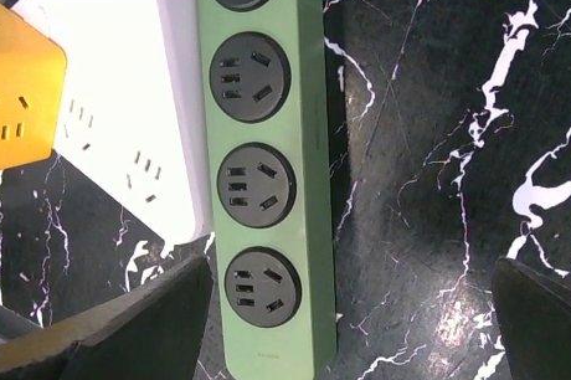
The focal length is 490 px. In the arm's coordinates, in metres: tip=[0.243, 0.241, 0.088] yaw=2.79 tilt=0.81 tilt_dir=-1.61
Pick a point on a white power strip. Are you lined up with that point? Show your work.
White power strip: at (116, 3)
Spot straight below the gripper: (403, 230)
Gap right in the image ≈ -0.108 m
Gap up in the image ≈ 0.096 m
Image right, in the arm's axes = (cos(yaw), sin(yaw)) = (cos(2.79), sin(2.79)) = (-0.939, 0.344)
Image up, in the arm's axes = (-sin(yaw), cos(yaw)) = (-0.344, -0.939)
Move = gap right × image right + gap up × image up = -0.108 × (-0.939, 0.344) + 0.096 × (-0.344, -0.939) = (0.068, -0.127) m
New position = tip + move = (0.243, 0.241) + (0.068, -0.127) = (0.311, 0.114) m
Length of the move = √(0.068² + (-0.127)²) = 0.144 m
Lined up (within 0.02 m)? 0.144 ≥ 0.02, so no
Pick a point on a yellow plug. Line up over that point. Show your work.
Yellow plug: at (8, 65)
Spot straight below the gripper: (403, 230)
Gap right in the image ≈ -0.146 m
Gap up in the image ≈ 0.071 m
Image right, in the arm's axes = (cos(yaw), sin(yaw)) = (cos(2.79), sin(2.79)) = (-0.939, 0.344)
Image up, in the arm's axes = (-sin(yaw), cos(yaw)) = (-0.344, -0.939)
Move = gap right × image right + gap up × image up = -0.146 × (-0.939, 0.344) + 0.071 × (-0.344, -0.939) = (0.113, -0.117) m
New position = tip + move = (0.243, 0.241) + (0.113, -0.117) = (0.356, 0.124) m
Length of the move = √(0.113² + (-0.117)²) = 0.163 m
Lined up before moving (within 0.02 m)? 0.163 ≥ 0.02, so no
